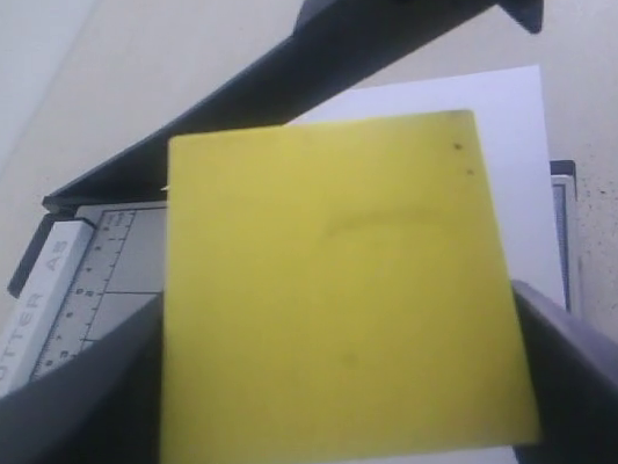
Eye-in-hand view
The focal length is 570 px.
How far should the jaws open to grab the cube at [342, 291]? Reply in plain English. Answer: Measured across, the cube at [342, 291] comes to 62 mm.
